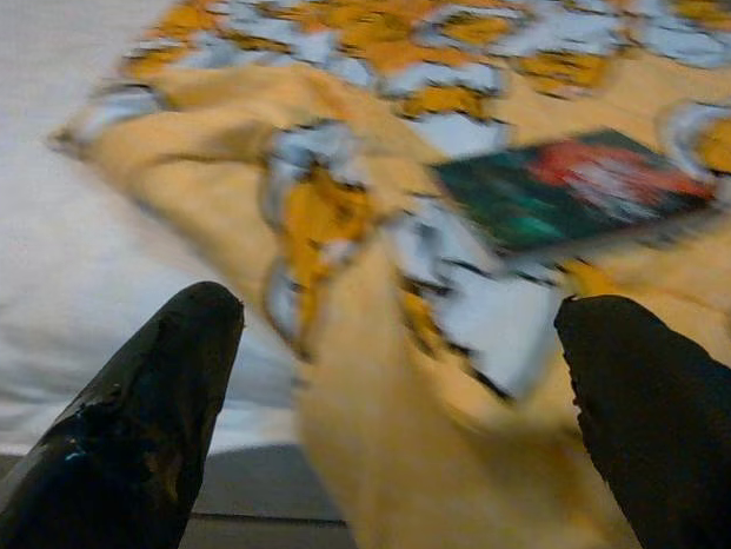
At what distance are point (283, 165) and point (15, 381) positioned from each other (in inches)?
11.03

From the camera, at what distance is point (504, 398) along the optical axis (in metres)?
0.249

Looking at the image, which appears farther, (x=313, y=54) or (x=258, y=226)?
(x=313, y=54)

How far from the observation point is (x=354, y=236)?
1.131ft

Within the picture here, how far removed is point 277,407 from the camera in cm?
36.9

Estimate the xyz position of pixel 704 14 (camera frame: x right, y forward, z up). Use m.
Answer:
(0.453, 0.636, 0.347)

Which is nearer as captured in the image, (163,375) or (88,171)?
(163,375)

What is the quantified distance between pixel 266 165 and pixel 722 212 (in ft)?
1.167

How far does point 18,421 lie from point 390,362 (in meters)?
0.324

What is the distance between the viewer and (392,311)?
1.037ft

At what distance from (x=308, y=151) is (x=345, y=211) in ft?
0.182

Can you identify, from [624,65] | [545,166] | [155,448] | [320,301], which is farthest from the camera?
[624,65]

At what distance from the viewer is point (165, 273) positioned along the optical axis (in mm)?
388

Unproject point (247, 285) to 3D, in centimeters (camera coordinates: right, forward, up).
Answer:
(-8.7, 35.0, -0.9)

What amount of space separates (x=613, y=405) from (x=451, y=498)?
0.888ft

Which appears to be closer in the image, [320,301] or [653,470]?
[653,470]

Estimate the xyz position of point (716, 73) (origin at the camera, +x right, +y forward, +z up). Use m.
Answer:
(0.381, 0.516, 0.218)

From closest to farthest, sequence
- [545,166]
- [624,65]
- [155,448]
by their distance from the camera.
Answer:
1. [155,448]
2. [545,166]
3. [624,65]

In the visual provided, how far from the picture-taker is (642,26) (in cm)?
61.9

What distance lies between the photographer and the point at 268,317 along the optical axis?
1.139 feet

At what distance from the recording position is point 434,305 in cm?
30.4

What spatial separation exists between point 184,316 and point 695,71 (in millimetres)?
636

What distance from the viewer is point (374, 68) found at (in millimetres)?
591
